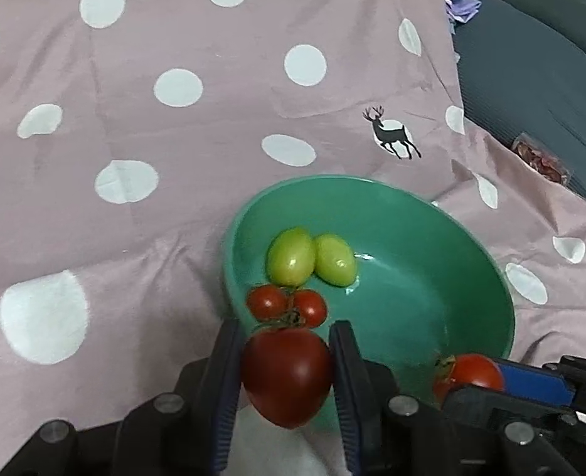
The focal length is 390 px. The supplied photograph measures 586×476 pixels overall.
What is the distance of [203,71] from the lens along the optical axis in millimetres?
519

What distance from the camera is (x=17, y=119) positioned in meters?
0.404

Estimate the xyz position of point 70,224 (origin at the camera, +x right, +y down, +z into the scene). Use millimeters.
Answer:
(-204, -12, 312)

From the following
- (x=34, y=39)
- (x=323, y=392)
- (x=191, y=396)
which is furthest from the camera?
(x=34, y=39)

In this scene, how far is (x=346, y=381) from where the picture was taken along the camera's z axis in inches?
3.61

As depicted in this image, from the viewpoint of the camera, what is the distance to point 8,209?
0.303 m

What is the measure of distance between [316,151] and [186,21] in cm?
29.0

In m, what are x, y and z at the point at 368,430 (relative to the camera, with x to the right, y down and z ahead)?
(0.016, 0.041, 0.074)

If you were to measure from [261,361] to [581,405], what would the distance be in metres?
0.159

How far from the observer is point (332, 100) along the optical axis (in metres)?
0.580

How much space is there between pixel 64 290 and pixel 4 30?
1.346 feet

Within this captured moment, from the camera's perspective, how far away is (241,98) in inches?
20.85

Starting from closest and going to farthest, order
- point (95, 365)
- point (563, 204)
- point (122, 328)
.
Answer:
point (95, 365)
point (122, 328)
point (563, 204)

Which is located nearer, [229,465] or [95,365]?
[229,465]

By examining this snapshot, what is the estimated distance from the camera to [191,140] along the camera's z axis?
1.459 feet

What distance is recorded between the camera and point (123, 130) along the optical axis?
1.398 ft

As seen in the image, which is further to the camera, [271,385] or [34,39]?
[34,39]

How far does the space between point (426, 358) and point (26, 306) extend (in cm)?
30.9

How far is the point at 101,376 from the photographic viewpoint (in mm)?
222

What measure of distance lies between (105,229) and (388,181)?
1.143 ft

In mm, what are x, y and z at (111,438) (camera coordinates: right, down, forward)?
(-41, 45, 71)

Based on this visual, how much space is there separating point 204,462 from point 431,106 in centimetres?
66.1

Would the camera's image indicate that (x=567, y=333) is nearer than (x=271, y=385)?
No
